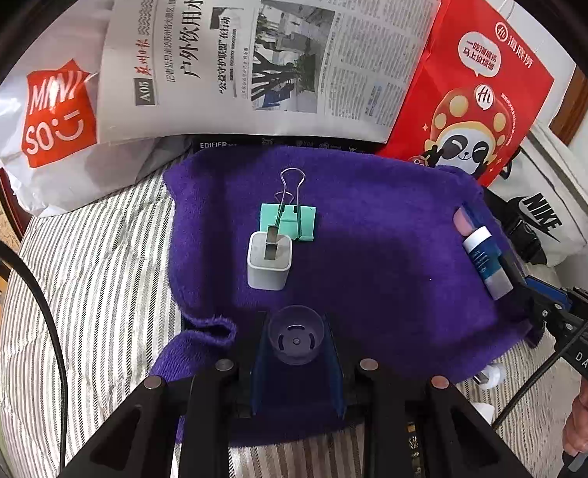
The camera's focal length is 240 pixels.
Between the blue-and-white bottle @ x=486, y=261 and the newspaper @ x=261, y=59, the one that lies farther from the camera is the blue-and-white bottle.
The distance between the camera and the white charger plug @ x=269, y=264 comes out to 137 millimeters.
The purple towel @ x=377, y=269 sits 182 millimeters from the camera.
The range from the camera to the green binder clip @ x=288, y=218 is 177 millimeters.
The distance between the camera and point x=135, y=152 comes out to 172 millimeters.
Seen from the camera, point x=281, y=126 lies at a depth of 182 millimeters.
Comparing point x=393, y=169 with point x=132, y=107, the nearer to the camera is point x=132, y=107.
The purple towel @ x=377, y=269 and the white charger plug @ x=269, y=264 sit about 93 millimeters from each other.
